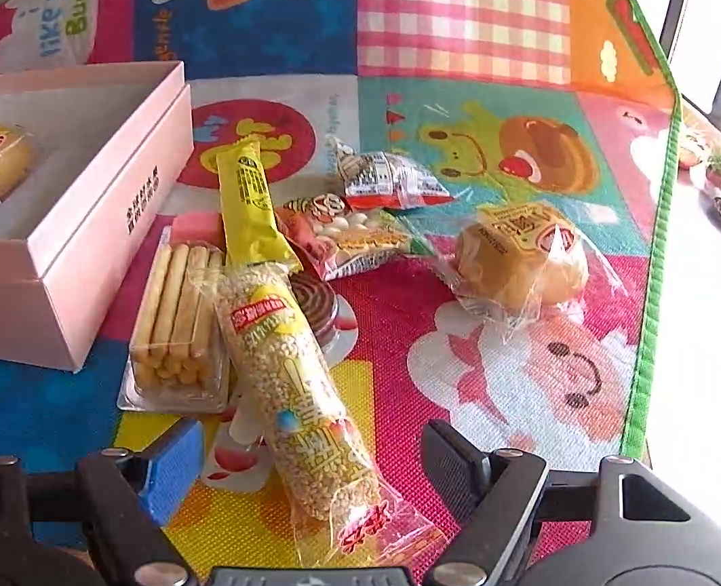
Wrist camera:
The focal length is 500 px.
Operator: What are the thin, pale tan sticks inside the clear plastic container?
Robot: They look like biscuit sticks or thin rolled wafers.
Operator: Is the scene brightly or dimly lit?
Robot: It is brightly lit, with the right edge looking washed out.
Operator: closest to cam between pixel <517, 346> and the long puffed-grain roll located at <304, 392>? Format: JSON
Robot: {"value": "long puffed-grain roll located at <304, 392>"}
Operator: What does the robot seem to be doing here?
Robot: It seems to be picking up packaged snacks, perhaps to pack them into the box.
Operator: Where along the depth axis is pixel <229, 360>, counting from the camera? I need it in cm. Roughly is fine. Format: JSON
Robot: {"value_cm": 19}
